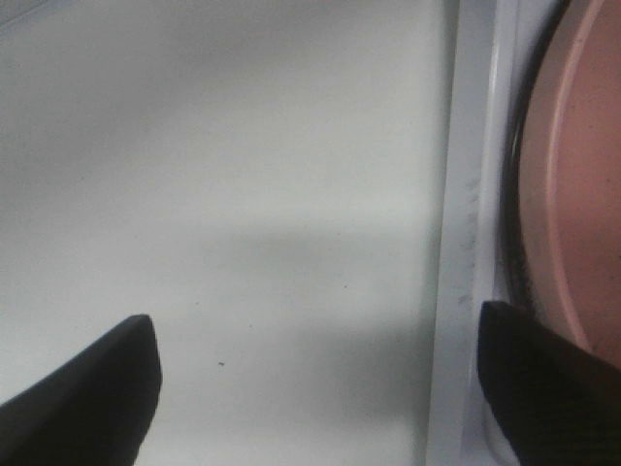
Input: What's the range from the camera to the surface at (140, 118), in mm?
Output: The depth is 189 millimeters.
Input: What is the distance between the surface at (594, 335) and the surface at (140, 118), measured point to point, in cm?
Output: 18 centimeters
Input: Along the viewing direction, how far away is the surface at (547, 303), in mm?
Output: The camera is 139 millimeters from the surface at (547, 303).
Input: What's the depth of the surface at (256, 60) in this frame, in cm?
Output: Its depth is about 19 centimeters.
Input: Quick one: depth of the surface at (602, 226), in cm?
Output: I'd say 17 centimeters.
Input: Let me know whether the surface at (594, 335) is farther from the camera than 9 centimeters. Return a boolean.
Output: true
